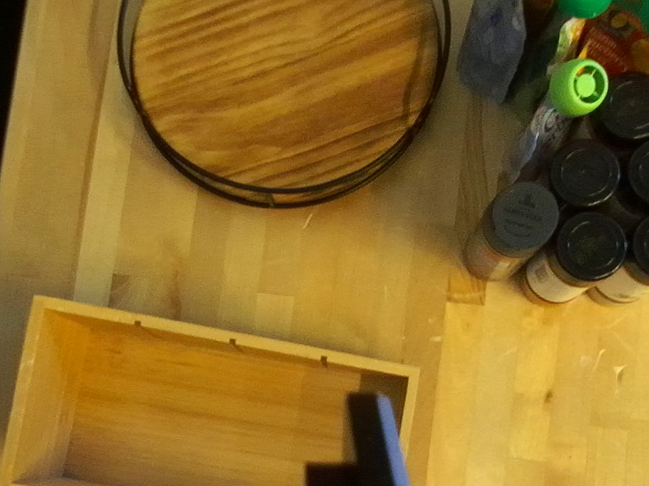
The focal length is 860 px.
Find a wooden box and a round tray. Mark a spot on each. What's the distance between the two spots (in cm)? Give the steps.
Wooden box: pixel (177, 414), depth ≈ 63.9 cm
Round tray: pixel (282, 27), depth ≈ 64.2 cm
Gap across the image ≈ 29.9 cm
Depth gap = 64.2 - 63.9 = 0.3 cm
Total distance = √(gap across the image² + depth gap²) = √(29.9² + 0.3²) = 29.9 cm
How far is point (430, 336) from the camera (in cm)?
63.9
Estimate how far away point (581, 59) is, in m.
0.499
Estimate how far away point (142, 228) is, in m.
0.663
